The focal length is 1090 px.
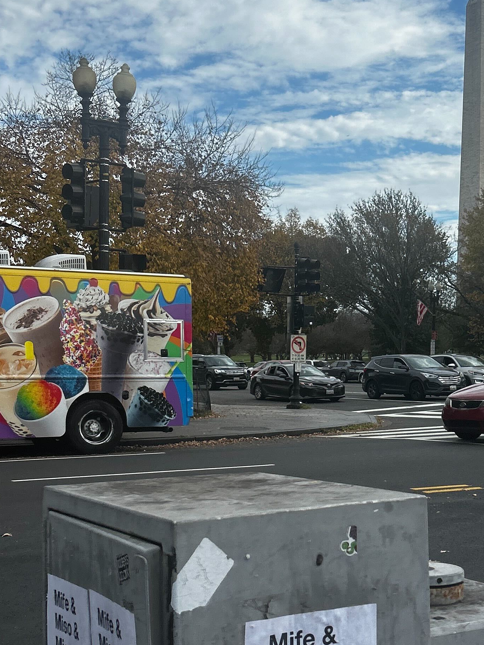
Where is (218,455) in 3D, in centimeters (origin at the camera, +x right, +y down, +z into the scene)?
(-34, 199, 1625)

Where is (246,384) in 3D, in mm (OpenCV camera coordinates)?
(249, 2955, 51942)

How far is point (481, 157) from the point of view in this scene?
59.7m

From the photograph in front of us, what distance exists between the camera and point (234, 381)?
49.8 meters

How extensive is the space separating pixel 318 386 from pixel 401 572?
108 feet

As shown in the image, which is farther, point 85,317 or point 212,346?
point 212,346

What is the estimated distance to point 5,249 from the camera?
22837mm

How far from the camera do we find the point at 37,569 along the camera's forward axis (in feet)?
26.4

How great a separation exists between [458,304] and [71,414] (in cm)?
5150

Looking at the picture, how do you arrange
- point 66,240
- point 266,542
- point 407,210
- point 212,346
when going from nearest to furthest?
point 266,542
point 66,240
point 407,210
point 212,346

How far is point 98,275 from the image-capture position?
17583mm

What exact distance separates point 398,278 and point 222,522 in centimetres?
6179

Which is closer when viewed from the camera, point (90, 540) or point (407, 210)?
point (90, 540)

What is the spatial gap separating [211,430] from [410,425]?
4.63 metres

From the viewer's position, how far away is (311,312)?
1064 inches

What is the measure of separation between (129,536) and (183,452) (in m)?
15.4

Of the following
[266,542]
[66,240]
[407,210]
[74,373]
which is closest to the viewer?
[266,542]

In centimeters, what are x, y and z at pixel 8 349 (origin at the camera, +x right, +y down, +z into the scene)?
(-347, 42, 1668)

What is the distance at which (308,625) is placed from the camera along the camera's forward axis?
167cm

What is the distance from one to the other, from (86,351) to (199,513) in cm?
1585

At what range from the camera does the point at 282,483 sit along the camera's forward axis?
201cm

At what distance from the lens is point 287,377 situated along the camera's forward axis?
36127mm

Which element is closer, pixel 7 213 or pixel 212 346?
pixel 7 213
